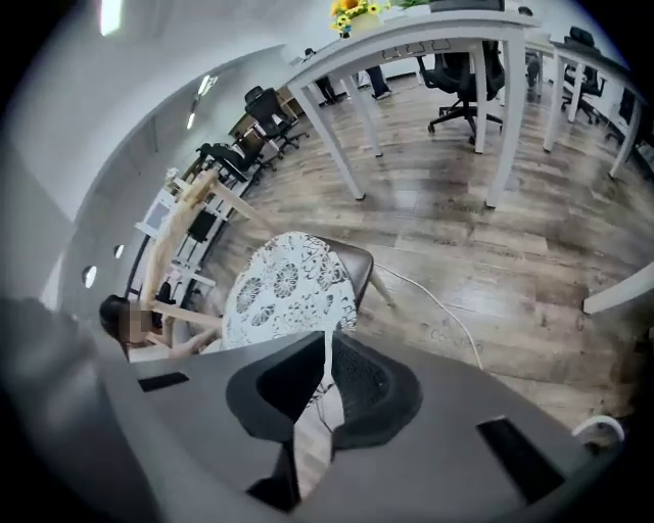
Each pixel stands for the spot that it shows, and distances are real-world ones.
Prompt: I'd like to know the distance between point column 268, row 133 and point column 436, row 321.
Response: ~3.083 metres

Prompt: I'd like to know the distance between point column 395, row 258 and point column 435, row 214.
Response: ~0.324 metres

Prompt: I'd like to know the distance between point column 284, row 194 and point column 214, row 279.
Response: ~1.379 metres

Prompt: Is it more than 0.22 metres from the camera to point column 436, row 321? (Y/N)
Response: Y

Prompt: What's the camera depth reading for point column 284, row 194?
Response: ~1.618 metres

